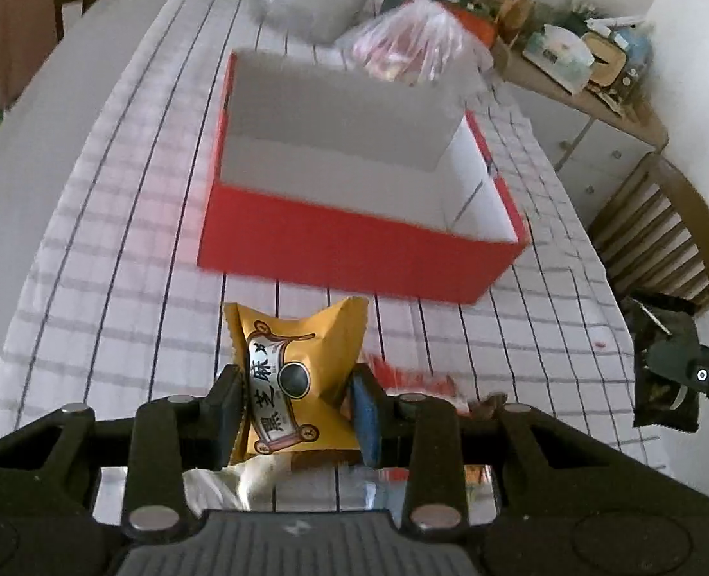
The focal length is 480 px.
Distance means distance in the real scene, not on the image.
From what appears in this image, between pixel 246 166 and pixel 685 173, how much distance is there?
117.5 centimetres

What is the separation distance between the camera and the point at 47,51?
0.672 meters

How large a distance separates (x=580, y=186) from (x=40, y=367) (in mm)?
1277

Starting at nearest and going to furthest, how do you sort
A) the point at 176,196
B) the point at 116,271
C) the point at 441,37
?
the point at 116,271, the point at 176,196, the point at 441,37

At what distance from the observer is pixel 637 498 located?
0.202ft

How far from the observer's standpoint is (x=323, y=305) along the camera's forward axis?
0.429 m

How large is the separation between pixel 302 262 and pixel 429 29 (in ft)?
1.512

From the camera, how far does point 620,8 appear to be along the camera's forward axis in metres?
1.080

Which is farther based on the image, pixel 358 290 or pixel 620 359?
pixel 620 359

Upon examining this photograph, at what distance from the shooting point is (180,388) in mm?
336

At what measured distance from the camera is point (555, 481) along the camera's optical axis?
6.9cm

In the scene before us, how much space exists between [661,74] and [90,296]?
1.489 m

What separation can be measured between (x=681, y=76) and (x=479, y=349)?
117.2cm

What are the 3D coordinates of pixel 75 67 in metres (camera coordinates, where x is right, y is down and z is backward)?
(-0.360, -0.288, -0.503)

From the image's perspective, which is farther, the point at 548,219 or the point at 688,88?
the point at 688,88

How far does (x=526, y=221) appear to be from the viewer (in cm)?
60.9

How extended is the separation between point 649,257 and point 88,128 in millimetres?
1289

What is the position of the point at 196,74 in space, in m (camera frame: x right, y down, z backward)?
(-0.204, -0.284, -0.567)

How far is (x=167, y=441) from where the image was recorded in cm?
7.9

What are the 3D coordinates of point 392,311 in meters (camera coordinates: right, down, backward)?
(0.036, 0.022, -0.452)

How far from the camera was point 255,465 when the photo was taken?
0.288 metres

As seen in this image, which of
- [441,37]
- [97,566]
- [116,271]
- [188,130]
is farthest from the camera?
[441,37]
